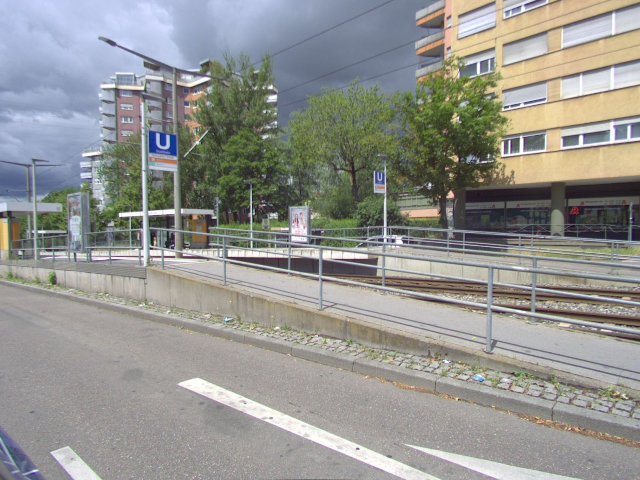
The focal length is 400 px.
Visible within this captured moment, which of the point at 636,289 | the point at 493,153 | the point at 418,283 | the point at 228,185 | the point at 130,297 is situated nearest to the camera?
the point at 130,297

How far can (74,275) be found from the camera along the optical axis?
1260 centimetres

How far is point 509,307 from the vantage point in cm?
826

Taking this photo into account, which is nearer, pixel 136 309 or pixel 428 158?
pixel 136 309

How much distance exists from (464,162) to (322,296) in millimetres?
22355

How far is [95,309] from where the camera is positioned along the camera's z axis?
9392 millimetres

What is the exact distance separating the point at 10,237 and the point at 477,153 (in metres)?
24.8

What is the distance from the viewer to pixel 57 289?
12826 mm

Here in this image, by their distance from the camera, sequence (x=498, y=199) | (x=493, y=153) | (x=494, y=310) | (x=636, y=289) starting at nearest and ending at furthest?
(x=494, y=310), (x=636, y=289), (x=493, y=153), (x=498, y=199)

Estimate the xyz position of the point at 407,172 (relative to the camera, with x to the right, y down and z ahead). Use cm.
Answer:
(545, -411, 2491)

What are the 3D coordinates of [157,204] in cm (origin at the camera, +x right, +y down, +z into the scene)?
(-2212, -469, 5381)

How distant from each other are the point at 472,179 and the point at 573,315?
57.9 feet

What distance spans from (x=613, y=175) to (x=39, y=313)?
2549 cm

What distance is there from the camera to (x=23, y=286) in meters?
14.8

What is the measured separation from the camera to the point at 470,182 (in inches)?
1042

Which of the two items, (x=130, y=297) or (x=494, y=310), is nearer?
(x=494, y=310)

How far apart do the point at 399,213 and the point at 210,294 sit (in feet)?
77.0

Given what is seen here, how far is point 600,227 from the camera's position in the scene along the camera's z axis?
24842 millimetres

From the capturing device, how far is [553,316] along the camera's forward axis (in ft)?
25.5

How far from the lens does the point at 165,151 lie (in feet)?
31.9

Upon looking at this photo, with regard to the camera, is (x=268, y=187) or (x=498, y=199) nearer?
(x=498, y=199)

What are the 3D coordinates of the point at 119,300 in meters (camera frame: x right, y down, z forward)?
(-4.90, 1.44, 9.68)

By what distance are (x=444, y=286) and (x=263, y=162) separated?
43732mm
